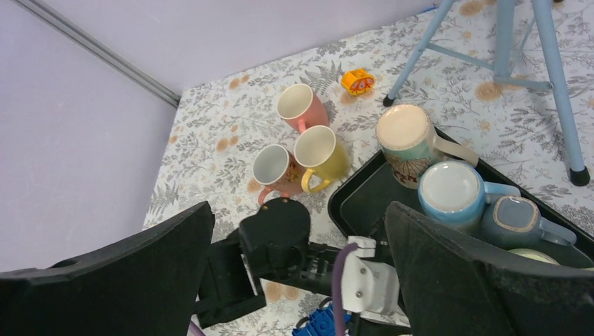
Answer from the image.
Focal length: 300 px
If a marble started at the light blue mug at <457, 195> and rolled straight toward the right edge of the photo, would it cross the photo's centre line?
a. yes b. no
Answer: b
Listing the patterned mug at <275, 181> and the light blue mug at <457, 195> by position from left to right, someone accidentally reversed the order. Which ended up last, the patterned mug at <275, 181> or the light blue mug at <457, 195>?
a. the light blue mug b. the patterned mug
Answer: b
